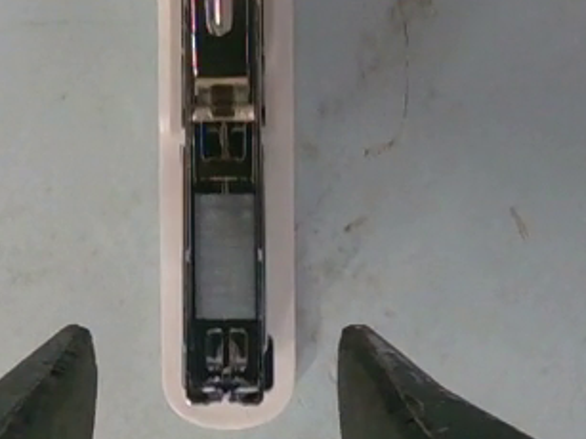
From the look of it, the point at column 499, row 60 is 19 cm from the camera.
The distance from the camera to the point at column 466, row 117 exceeds that to the point at column 264, row 273 by 3 cm.
Measured point to point, the point at column 466, row 117 and the point at column 291, row 222 are 5 cm apart.
Seen from the camera, the point at column 69, row 250 lies at a depth of 19 cm.
